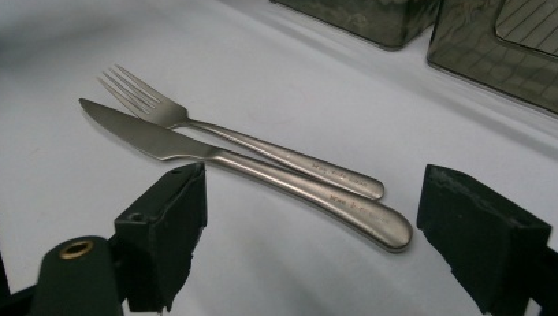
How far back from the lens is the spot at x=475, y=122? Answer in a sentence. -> Looking through the camera, the spot at x=475, y=122 is about 0.166 meters away.
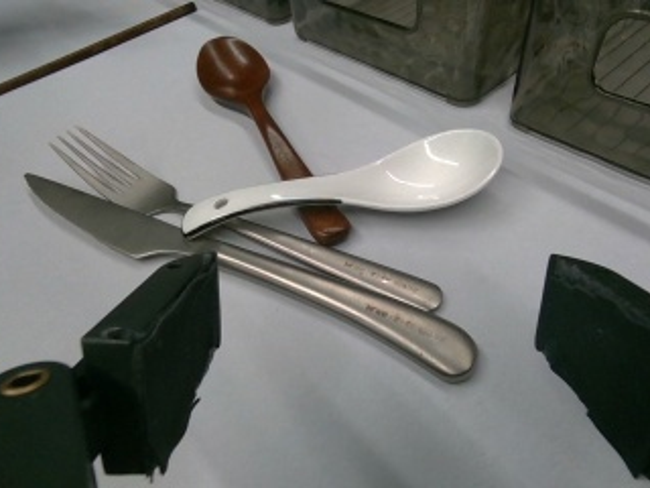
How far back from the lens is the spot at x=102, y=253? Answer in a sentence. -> Looking through the camera, the spot at x=102, y=253 is about 0.193 meters away.
